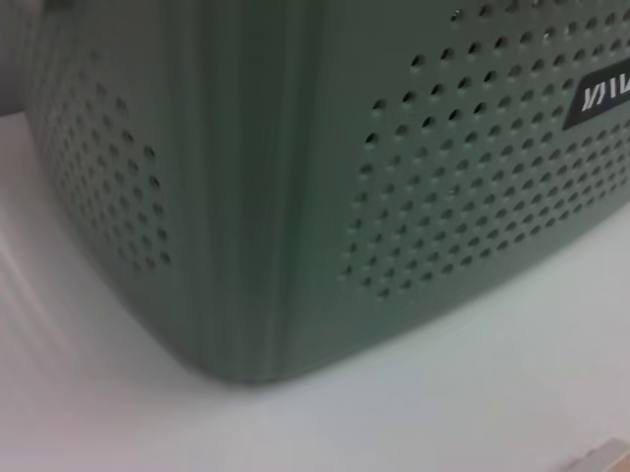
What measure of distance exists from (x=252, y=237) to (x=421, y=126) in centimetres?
5.8

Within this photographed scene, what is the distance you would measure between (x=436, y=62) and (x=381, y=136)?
2.4 centimetres

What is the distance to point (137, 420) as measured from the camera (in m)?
0.22

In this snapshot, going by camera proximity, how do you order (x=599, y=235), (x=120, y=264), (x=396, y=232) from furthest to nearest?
(x=599, y=235) → (x=120, y=264) → (x=396, y=232)

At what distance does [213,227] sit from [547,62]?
0.12 meters

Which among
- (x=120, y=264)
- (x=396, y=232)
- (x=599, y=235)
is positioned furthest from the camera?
(x=599, y=235)

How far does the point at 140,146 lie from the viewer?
176 millimetres

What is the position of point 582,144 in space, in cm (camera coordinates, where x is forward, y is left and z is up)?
(23.6, -10.7, 3.8)

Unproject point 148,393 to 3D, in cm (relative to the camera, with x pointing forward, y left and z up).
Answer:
(22.8, 6.0, -5.8)

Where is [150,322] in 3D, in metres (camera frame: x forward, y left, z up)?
(0.244, 0.064, -0.033)

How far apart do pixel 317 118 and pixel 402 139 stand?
0.03 m

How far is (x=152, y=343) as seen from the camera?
24.5 cm

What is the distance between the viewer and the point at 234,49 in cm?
13.4

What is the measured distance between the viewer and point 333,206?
17.3 cm

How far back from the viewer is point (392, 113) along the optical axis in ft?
0.53

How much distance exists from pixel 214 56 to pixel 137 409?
14.1cm

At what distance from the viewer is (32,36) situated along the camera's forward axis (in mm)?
220

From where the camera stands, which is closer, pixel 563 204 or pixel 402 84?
pixel 402 84

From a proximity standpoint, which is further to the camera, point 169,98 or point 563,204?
point 563,204

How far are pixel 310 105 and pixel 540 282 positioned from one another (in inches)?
7.70

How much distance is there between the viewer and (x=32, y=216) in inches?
11.67

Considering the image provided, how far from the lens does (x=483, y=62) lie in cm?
17.1
